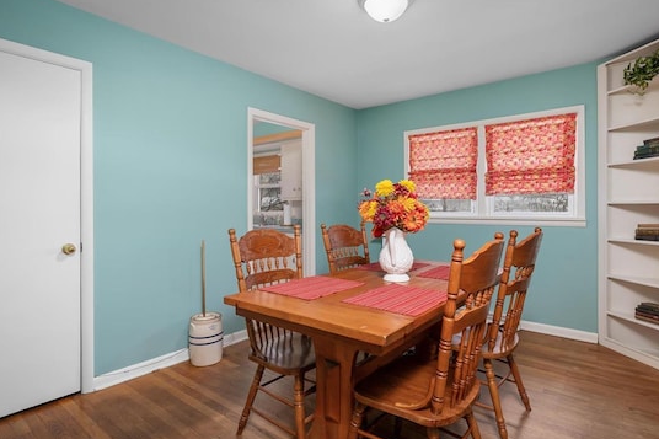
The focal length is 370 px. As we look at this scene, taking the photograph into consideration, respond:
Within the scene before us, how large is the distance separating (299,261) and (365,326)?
1028 mm

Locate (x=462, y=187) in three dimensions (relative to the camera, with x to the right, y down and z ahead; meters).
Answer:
(1.43, -0.34, 3.92)

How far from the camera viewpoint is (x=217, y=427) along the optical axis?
197cm

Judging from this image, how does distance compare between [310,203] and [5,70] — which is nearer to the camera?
[5,70]

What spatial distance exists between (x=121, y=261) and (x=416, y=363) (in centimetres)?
209

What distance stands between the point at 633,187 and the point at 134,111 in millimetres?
3874

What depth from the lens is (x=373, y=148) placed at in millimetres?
4637

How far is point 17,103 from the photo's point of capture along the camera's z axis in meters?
2.20

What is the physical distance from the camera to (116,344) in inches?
101

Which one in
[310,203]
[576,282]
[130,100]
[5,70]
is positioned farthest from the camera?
[310,203]

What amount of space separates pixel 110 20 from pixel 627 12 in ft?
11.2

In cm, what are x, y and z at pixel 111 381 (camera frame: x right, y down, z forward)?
(-145, 109, 251)

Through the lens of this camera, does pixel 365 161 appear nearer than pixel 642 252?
No

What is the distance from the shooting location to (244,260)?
1.99 m

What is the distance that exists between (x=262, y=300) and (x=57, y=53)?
2044 millimetres

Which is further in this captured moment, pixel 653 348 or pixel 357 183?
pixel 357 183

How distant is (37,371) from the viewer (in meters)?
2.24

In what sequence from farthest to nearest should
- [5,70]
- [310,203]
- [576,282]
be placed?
[310,203]
[576,282]
[5,70]

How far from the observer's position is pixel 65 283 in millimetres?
2357

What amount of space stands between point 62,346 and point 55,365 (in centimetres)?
12

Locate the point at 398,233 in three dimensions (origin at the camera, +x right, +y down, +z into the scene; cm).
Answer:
(39, 8, 207)

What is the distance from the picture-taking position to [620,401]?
2077 mm

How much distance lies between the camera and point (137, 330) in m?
2.68
